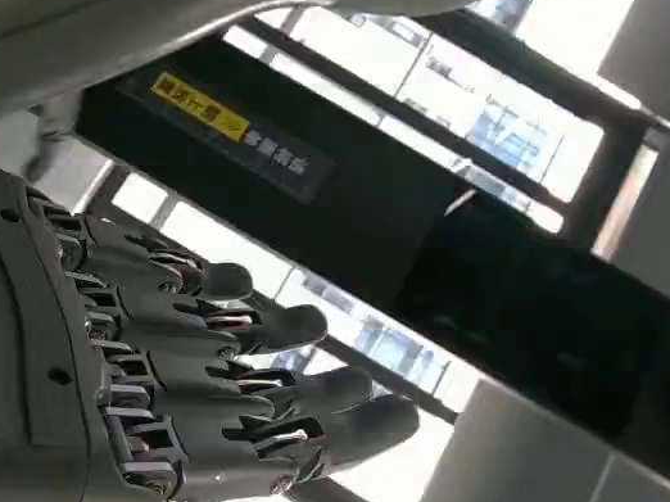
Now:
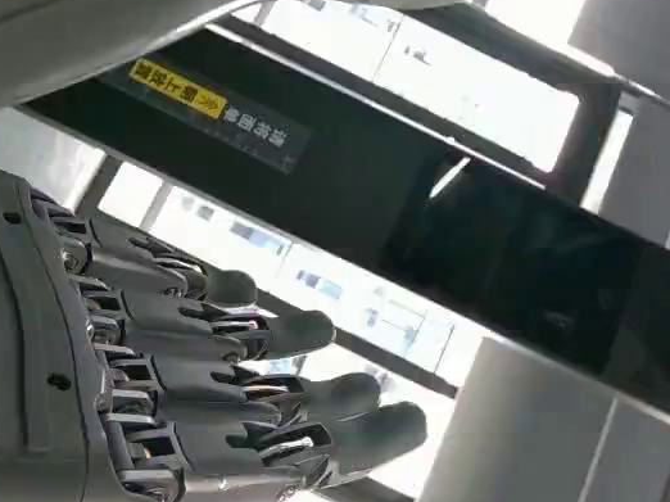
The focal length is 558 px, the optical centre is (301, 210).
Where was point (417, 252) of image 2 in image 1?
[433, 295]
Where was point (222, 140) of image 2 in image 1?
[241, 164]
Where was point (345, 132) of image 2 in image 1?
[368, 165]
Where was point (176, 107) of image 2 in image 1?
[196, 126]
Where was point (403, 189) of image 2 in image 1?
[422, 229]
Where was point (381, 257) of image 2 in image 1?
[398, 303]
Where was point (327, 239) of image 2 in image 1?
[341, 274]
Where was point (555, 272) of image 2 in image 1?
[574, 328]
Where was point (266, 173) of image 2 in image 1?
[283, 201]
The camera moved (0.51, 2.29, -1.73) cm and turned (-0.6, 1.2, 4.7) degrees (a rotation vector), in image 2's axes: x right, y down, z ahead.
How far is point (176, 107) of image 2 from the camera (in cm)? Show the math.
Same point in image 1: (196, 126)
Lens distortion: small
Corrected for the turn = (196, 126) rotated by (0.6, -1.2, -4.7) degrees = (177, 129)
Parallax in y = 129 - 107 = 22 px
Pixels from centre = 129 - 210 = -81 px
Depth = (focal length * move down - pixels from centre * move ahead) / parallax = (558 * 2.29 - (-81) * (-1.73)) / 22 = (1277.82 - 140.13) / 22 = 1137.69 / 22 = 51.7 cm
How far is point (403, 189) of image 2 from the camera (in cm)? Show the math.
Same point in image 1: (422, 229)
Lens distortion: small
Corrected for the turn = (422, 229) rotated by (0.6, -1.2, -4.7) degrees = (411, 214)
Parallax in y = 214 - 189 = 25 px
Pixels from centre = 214 - 210 = 4 px
Depth = (focal length * move down - pixels from centre * move ahead) / parallax = (558 * 2.29 - 4 * (-1.73)) / 25 = (1277.82 - (-6.92)) / 25 = 1284.74 / 25 = 51.4 cm
